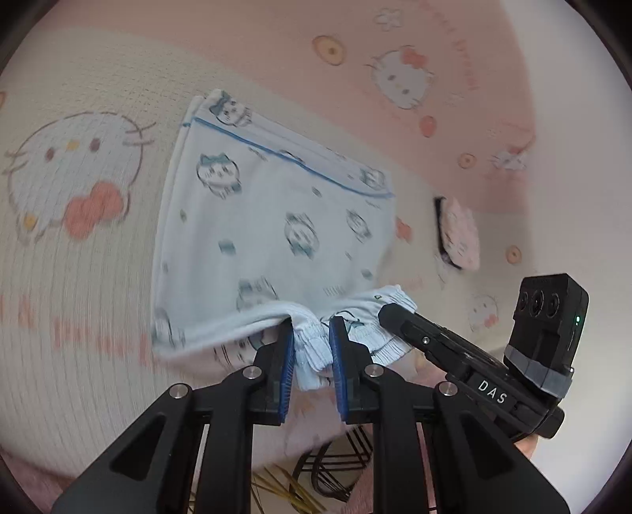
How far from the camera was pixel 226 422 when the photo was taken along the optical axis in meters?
0.051

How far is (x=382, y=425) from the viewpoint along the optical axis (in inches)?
2.02

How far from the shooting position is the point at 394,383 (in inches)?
2.65

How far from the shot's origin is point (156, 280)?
138mm

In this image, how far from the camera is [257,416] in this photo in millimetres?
61

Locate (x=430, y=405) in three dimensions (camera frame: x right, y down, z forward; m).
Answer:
(0.035, 0.043, 0.059)

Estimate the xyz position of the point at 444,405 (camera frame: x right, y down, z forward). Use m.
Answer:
(0.037, 0.041, 0.054)

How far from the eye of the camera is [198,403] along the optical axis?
2.32 inches

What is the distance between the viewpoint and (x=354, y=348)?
0.090 meters

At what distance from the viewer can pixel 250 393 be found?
66 mm

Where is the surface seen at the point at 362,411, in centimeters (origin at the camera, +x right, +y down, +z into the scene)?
(1.4, 4.4, 6.1)

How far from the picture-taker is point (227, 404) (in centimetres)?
5.8
